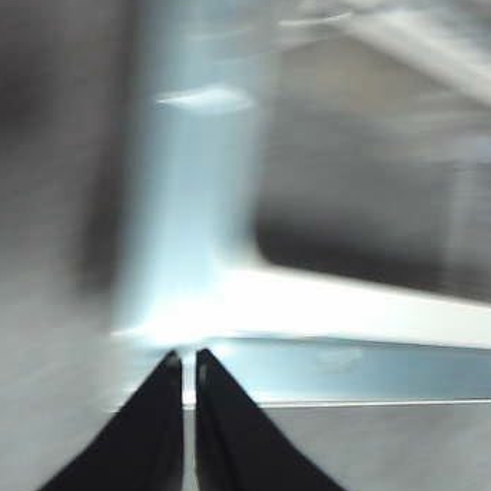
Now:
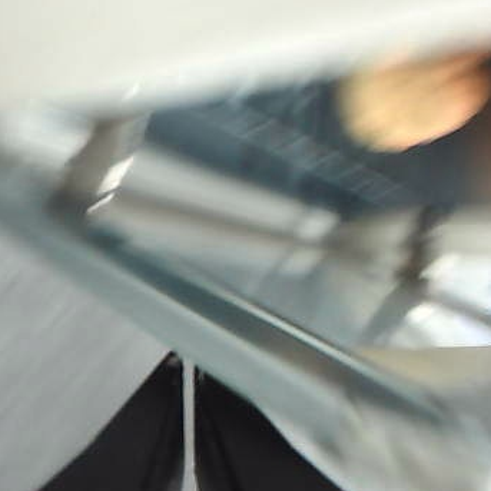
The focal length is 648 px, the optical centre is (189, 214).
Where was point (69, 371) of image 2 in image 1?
[344, 134]
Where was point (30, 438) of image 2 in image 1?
[306, 184]
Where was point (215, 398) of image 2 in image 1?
on the gripper
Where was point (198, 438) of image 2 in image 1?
on the gripper
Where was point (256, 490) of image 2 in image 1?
on the gripper
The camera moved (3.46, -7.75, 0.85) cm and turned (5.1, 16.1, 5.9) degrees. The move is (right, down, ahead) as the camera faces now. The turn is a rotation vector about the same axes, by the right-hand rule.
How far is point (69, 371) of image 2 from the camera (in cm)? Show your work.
In image 1: (344, 134)
Lens distortion: small
Corrected for the turn = (344, 134) rotated by (-5.1, -16.1, -5.9) degrees = (153, 188)
Parallax in y = 188 - 371 = -183 px
Pixels from centre = 188 - 214 = -26 px
Depth = (focal length * move down - pixels from centre * move ahead) / parallax = (648 * (-7.75) - (-26) * 0.85) / (-183) = (-5022 - (-22.1)) / (-183) = -4999.9 / (-183) = 27.3 cm
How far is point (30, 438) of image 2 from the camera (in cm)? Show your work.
In image 1: (306, 184)
Lens distortion: small
Corrected for the turn = (306, 184) rotated by (-5.1, -16.1, -5.9) degrees = (122, 240)
Parallax in y = 240 - 438 = -198 px
Pixels from centre = 240 - 214 = 26 px
Depth = (focal length * move down - pixels from centre * move ahead) / parallax = (648 * (-7.75) - 26 * 0.85) / (-198) = (-5022 - 22.1) / (-198) = -5044.1 / (-198) = 25.5 cm
